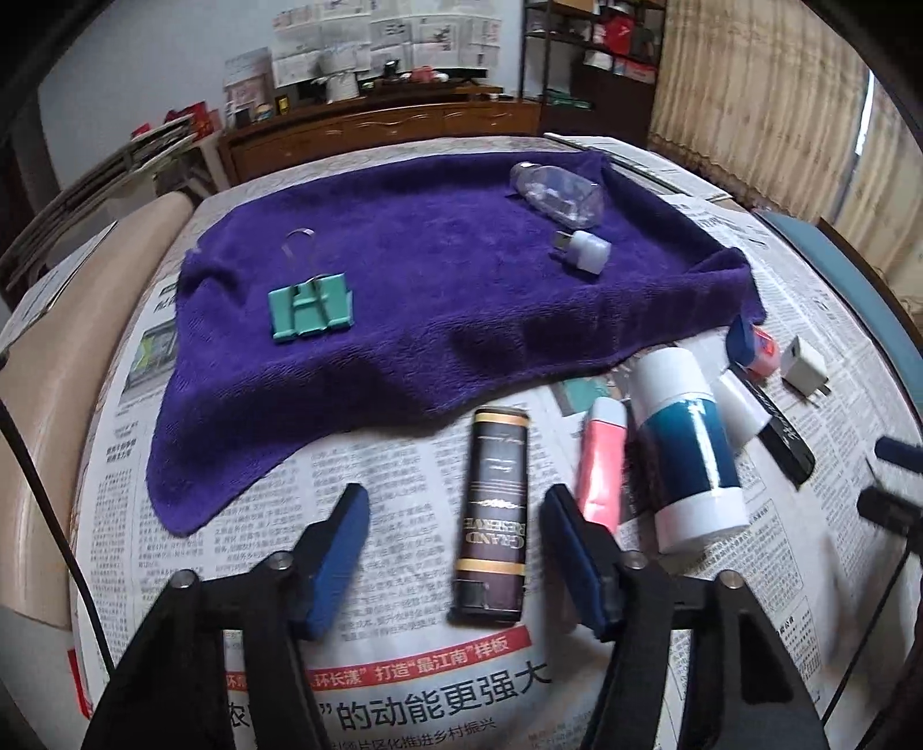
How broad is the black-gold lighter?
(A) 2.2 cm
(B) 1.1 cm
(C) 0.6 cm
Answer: A
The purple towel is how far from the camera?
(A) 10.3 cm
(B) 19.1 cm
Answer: B
